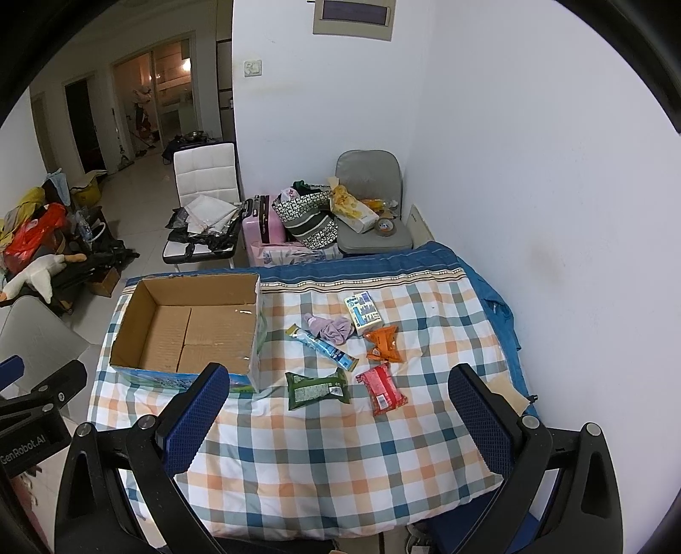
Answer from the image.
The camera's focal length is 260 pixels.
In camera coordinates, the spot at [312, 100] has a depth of 42.6 in.
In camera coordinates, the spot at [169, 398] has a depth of 17.1 in.
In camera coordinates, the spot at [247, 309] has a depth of 24.9 in.
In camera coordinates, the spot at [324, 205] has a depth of 54.1 in.
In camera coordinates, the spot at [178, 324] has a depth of 22.8 in.
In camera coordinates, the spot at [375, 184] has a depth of 55.6 in.
